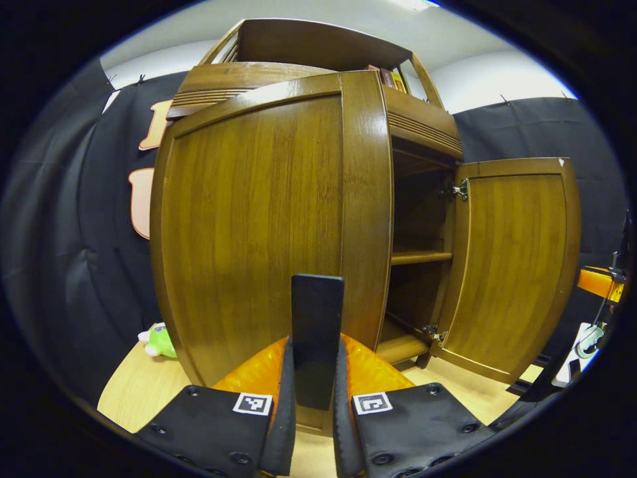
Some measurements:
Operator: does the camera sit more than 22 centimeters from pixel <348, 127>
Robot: nope
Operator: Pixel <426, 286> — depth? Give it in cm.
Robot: approx. 47.9 centimeters
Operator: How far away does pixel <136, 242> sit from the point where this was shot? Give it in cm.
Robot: approx. 61.7 centimeters
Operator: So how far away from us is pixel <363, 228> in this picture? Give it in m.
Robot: approx. 0.152 meters
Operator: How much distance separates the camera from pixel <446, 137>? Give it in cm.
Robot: approx. 35.3 centimeters
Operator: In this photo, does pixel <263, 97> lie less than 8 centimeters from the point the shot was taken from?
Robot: nope
